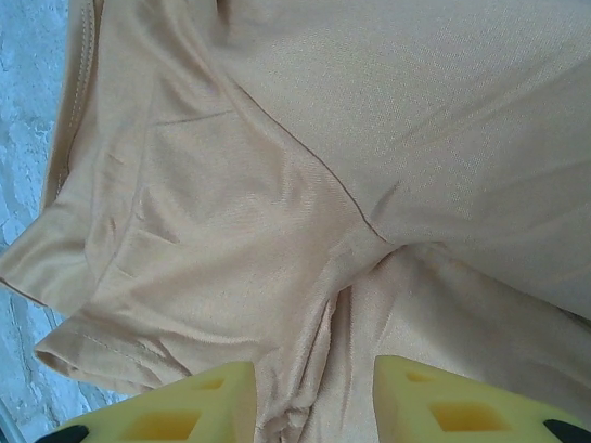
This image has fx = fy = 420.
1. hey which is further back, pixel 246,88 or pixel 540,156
Pixel 246,88.
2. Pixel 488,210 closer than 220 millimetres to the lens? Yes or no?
Yes.
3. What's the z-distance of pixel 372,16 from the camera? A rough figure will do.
Approximately 130 millimetres.
